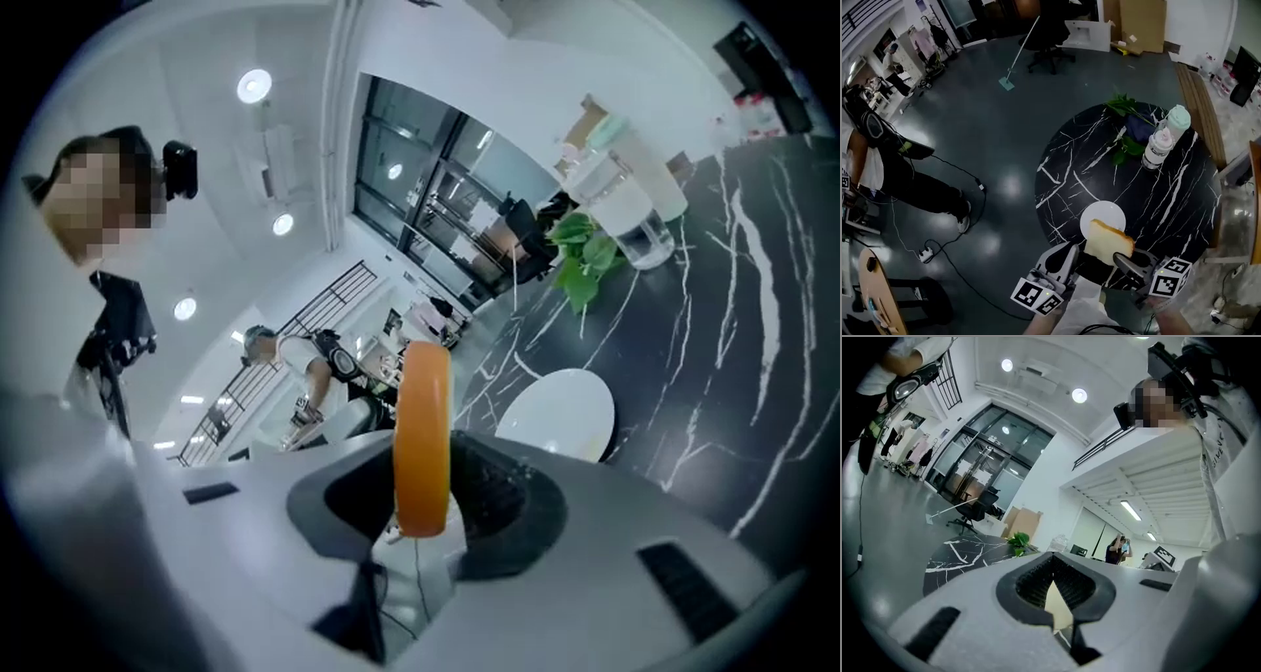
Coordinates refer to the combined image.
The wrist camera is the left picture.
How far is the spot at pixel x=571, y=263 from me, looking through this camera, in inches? 12.5 inches
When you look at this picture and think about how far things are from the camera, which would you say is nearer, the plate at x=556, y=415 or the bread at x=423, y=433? The bread
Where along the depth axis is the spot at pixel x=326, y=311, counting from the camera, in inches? 187.8 inches
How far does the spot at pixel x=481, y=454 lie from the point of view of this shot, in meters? 0.072 meters
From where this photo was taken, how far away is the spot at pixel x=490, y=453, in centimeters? 7.1 centimeters
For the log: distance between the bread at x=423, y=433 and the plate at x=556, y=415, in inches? 7.5 inches
